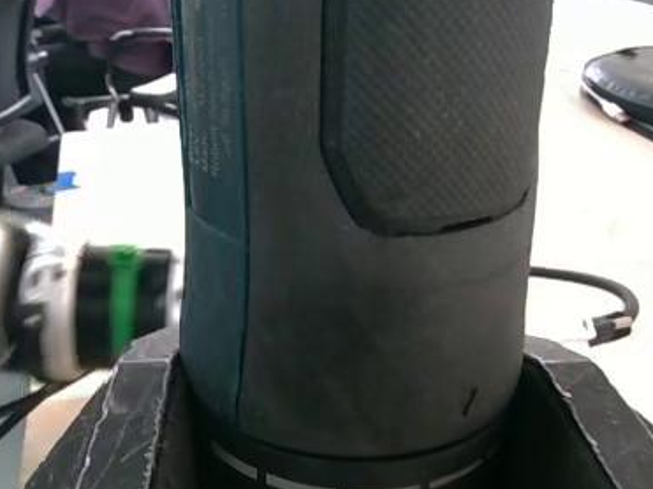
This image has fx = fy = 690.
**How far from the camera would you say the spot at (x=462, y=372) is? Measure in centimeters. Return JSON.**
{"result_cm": 6.9}

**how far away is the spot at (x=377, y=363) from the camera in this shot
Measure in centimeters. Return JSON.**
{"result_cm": 6.6}

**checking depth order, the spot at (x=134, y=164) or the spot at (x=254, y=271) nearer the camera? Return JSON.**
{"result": "spot at (x=254, y=271)"}

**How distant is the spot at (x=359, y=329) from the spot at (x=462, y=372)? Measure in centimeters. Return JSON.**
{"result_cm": 1.2}

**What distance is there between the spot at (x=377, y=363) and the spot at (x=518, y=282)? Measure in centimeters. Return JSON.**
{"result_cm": 1.7}

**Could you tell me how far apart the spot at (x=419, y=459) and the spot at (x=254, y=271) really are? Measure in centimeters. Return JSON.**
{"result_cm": 2.6}

